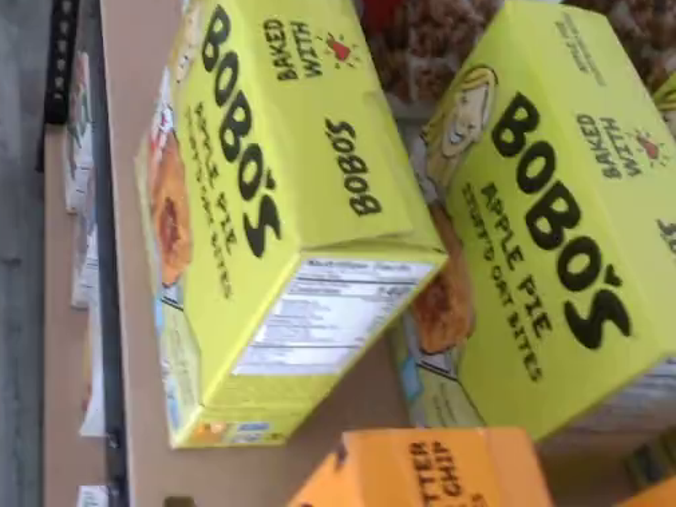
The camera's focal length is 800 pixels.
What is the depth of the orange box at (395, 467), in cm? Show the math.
Physical size ≈ 5.3 cm
Endpoints: (319, 467), (538, 467)
Size in pixels = 538 - 319 = 219 px
Distance = focal length · physical size / size in pixels = 800 · 5.3 / 219 = 19.4 cm
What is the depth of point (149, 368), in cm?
35.1
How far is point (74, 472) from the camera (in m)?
0.938
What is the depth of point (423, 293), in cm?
35.7
